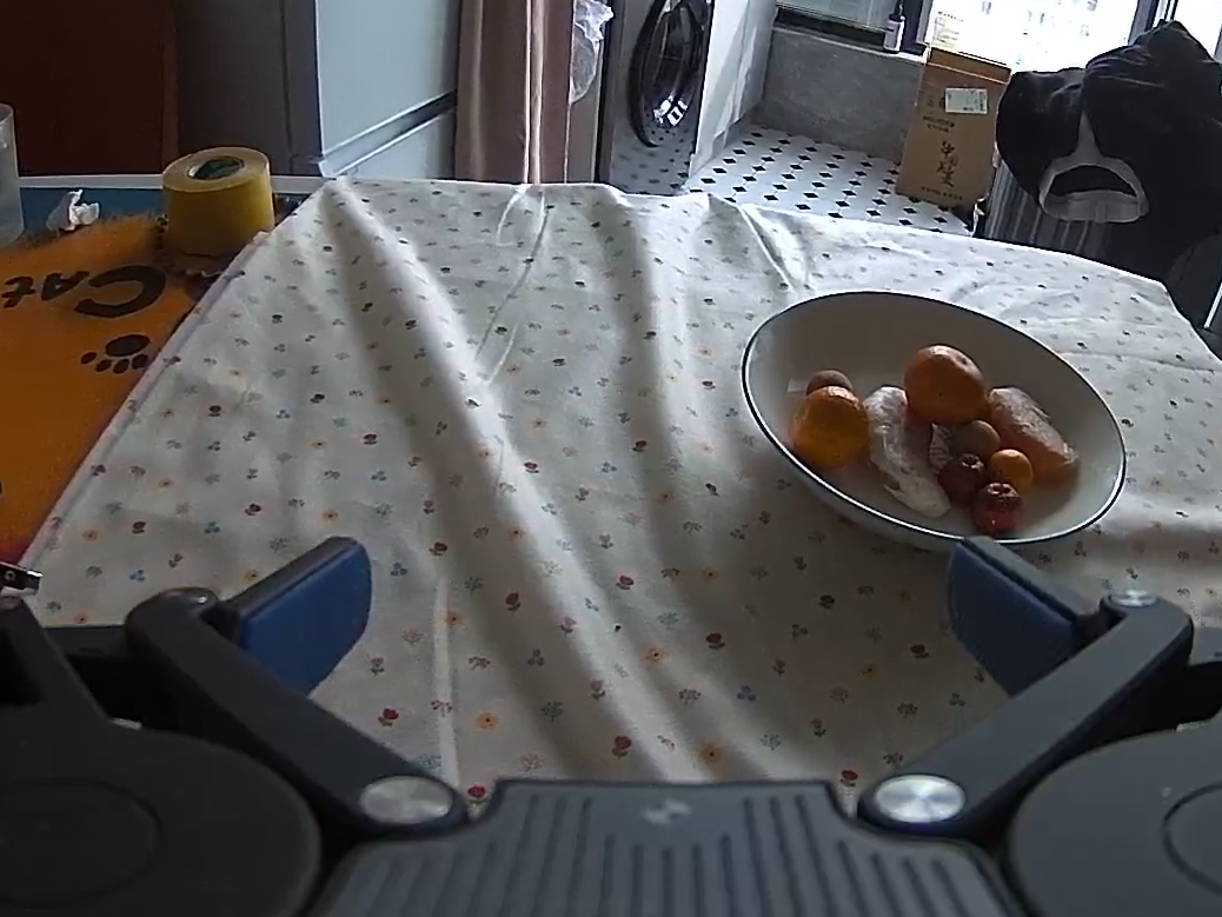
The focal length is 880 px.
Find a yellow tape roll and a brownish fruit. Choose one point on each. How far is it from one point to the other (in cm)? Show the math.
Yellow tape roll: pixel (218, 195), depth ~ 53.7 cm
Brownish fruit: pixel (944, 386), depth ~ 43.4 cm
Offset across the image ~ 46.3 cm
Depth offset = 53.7 - 43.4 = 10.3 cm
Total distance = sqrt(offset across the image**2 + depth offset**2) = sqrt(46.3**2 + 10.3**2) = 47.4 cm
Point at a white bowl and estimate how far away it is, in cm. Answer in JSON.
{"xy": [865, 333], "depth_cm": 50.6}
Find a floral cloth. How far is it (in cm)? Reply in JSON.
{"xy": [480, 381], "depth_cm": 46.2}
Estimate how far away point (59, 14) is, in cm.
92.1
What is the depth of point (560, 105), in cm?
150.3
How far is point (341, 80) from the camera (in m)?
1.07
